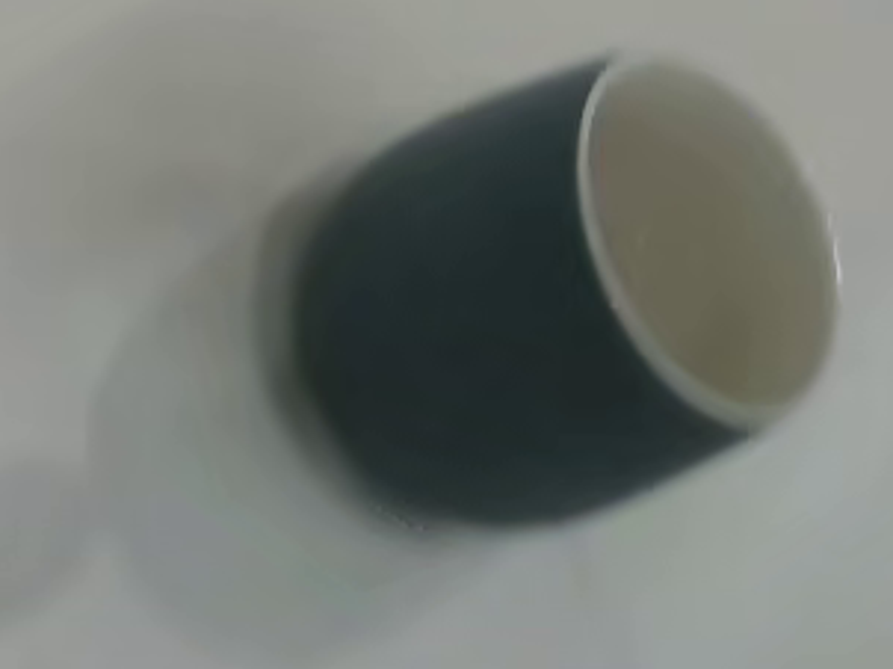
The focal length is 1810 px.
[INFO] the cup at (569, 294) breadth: 115 millimeters
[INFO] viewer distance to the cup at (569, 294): 335 millimeters
